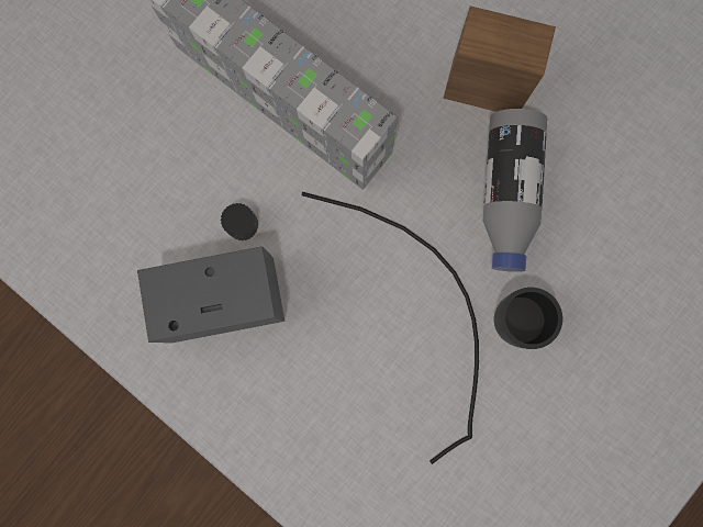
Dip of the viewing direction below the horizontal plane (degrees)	83
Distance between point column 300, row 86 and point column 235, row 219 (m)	0.14
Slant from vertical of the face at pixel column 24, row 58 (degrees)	90
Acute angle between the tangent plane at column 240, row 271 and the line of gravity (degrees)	90
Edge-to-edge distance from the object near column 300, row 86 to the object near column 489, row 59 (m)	0.07
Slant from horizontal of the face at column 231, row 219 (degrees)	0
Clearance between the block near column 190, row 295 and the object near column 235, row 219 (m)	0.02
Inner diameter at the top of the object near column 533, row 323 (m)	0.04
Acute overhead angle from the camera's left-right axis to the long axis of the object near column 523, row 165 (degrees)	85
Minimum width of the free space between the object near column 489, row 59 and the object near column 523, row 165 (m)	0.01
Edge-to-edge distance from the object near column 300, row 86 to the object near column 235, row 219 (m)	0.08
